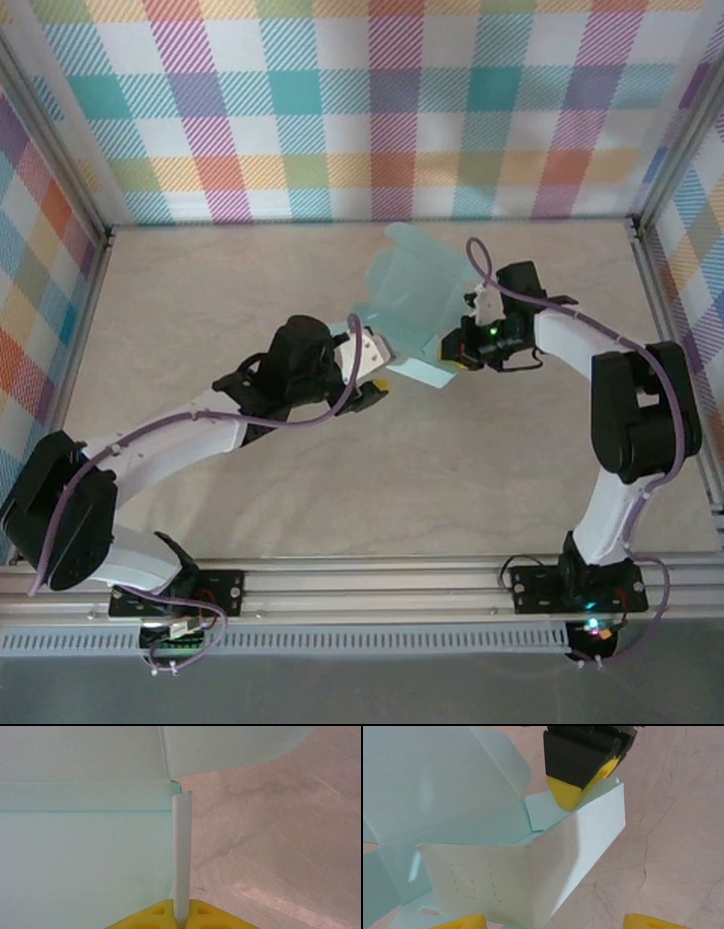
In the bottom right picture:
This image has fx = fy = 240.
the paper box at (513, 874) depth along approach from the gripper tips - 0.014 meters.
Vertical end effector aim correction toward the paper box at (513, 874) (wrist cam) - Up.
